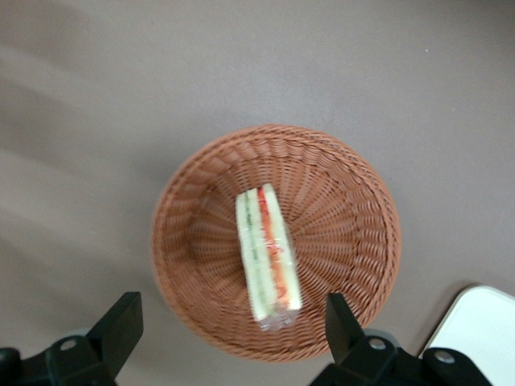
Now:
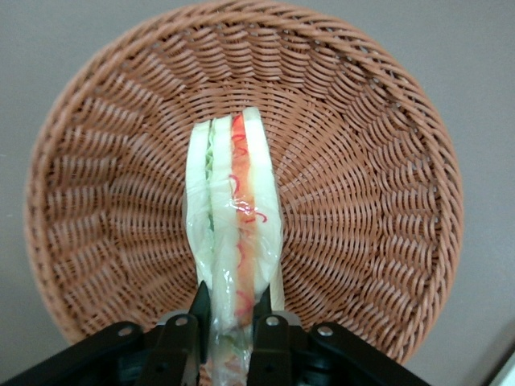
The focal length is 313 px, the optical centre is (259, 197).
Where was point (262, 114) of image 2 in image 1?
[278, 177]
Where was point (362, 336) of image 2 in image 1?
[351, 303]
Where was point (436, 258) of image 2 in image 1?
[387, 256]
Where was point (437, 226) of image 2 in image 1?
[386, 237]
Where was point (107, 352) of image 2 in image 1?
on the gripper
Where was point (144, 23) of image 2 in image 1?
[210, 144]
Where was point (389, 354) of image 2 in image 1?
[364, 313]
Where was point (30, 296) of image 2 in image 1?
[143, 298]
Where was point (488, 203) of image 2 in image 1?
[425, 215]
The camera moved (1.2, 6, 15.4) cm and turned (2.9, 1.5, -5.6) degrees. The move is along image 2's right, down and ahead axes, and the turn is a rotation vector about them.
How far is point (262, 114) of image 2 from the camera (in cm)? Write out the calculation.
Match in image 1: (278, 177)
Lens distortion: small
Without the rotation = (278, 177) rotated by (-2.9, -1.5, 5.6) degrees = (271, 194)
Shift in y = 194 − 114 = 80 px
Pixels from centre = 194 − 197 = -3 px
Depth = (focal length × move down − pixels from centre × move ahead) ÷ shift = (313 × 6 − (-3) × 15.4) ÷ 80 = (1878 − (-46.2)) ÷ 80 = 1924.2 ÷ 80 = 24.1 cm
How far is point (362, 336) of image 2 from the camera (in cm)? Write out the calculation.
Match in image 1: (351, 303)
Lens distortion: small
Without the rotation = (351, 303) rotated by (-2.9, -1.5, 5.6) degrees = (332, 328)
Shift in x = 332 − 362 = -30 px
Pixels from centre = 332 − 259 = 73 px
Depth = (focal length × move right − pixels from centre × move ahead) ÷ shift = (313 × 1.2 − 73 × 15.4) ÷ (-30) = (375.6 − 1124.2) ÷ (-30) = -748.6 ÷ (-30) = 25.0 cm
